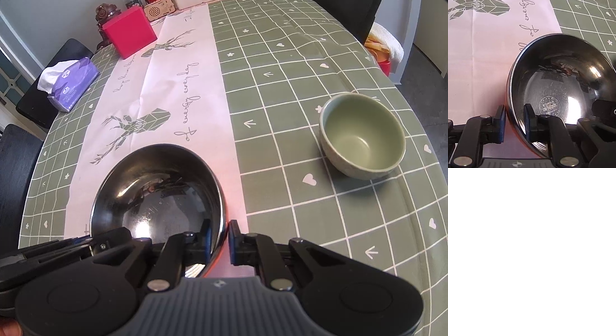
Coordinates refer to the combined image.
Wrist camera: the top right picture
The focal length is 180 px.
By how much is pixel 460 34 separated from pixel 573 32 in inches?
8.09

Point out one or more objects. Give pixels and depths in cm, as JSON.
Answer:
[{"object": "pink runner", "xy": [472, 20], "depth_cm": 25.5}]

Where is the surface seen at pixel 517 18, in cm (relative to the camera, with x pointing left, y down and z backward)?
(2.3, -10.9, -28.9)

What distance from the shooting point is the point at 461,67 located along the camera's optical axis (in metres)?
0.219

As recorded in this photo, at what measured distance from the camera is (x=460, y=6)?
258mm

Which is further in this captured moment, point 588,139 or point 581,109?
point 581,109

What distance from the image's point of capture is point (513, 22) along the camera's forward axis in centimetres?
28.1

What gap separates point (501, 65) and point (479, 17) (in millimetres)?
90

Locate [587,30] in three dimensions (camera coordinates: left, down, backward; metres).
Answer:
(-0.115, -0.107, -0.348)

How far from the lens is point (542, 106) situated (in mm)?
194

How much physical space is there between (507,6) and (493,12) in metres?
0.034

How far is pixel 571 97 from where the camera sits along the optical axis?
208mm

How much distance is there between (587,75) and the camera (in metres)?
0.212

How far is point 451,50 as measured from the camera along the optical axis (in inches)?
8.76

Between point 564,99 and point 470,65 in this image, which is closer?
point 564,99

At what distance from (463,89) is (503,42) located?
0.093m

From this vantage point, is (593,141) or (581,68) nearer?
(593,141)

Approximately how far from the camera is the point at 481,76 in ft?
0.739
